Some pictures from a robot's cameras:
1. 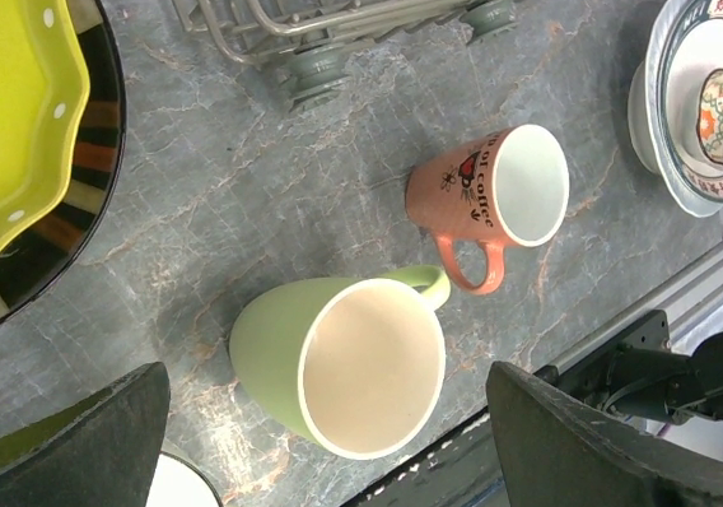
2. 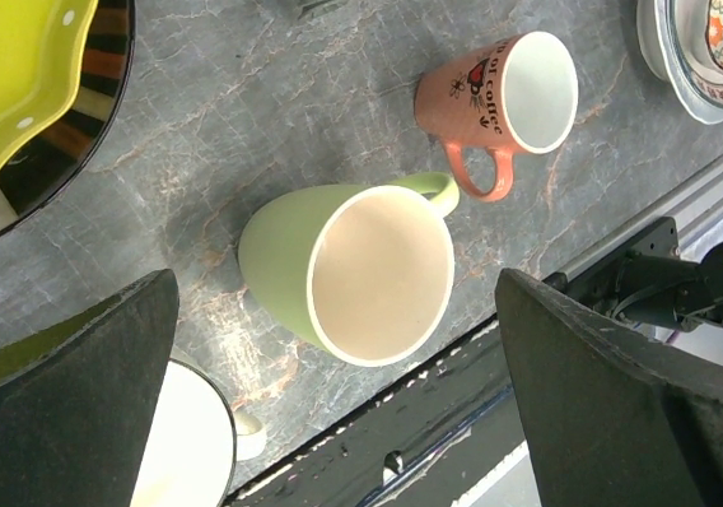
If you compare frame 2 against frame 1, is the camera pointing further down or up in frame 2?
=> down
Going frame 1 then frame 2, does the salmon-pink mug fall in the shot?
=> no
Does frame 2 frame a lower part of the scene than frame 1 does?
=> yes
